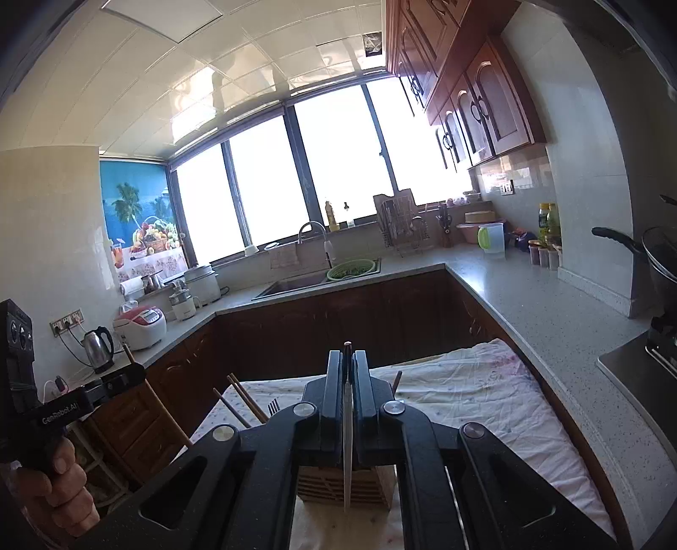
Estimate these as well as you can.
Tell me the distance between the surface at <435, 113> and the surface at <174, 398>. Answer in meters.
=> 2.22
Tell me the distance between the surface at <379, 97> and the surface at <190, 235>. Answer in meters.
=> 2.14
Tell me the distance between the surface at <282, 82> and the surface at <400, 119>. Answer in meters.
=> 0.97
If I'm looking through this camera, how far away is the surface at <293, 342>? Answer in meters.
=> 1.52
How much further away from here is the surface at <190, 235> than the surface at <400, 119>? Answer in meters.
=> 0.51
